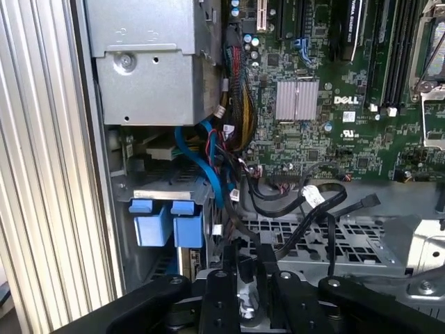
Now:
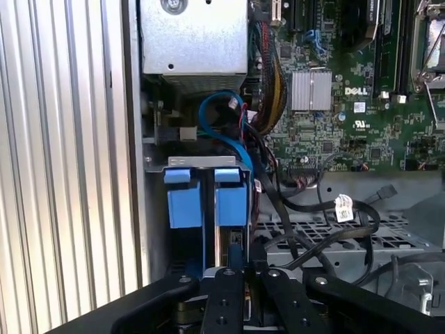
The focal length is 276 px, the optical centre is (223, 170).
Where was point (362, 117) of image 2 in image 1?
[351, 127]
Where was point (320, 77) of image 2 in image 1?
[306, 87]
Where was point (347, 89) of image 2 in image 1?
[336, 98]
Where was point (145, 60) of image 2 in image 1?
[105, 113]
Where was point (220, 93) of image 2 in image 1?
hidden
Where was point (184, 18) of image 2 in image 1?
[135, 75]
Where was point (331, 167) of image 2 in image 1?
[316, 174]
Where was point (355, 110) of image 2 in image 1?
[344, 120]
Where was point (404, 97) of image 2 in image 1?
[394, 110]
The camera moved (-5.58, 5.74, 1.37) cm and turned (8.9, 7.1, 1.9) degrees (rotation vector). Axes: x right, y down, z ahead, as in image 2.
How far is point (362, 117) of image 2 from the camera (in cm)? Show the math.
Same point in image 1: (351, 127)
Lens distortion: small
Without the rotation = (351, 127) rotated by (-8.9, -7.1, -1.9) degrees = (309, 168)
Disparity in x = 309 - 362 = -53 px
Pixels from centre = 309 - 223 = 86 px
Depth = (focal length × move right - pixels from centre × move ahead) / disparity = (276 × (-5.58) - 86 × 1.37) / (-53) = (-1540.08 - 117.82) / (-53) = -1657.9 / (-53) = 31.3 cm
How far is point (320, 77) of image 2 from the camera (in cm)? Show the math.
Same point in image 1: (306, 87)
Lens distortion: small
Without the rotation = (306, 87) rotated by (-8.9, -7.1, -1.9) degrees = (266, 132)
Disparity in y = 132 - 77 = 55 px
Pixels from centre = 132 - 170 = -38 px
Depth = (focal length × move down - pixels from centre × move ahead) / disparity = (276 × 5.74 - (-38) × 1.37) / 55 = (1584.24 - (-52.06)) / 55 = 1636.3 / 55 = 29.8 cm
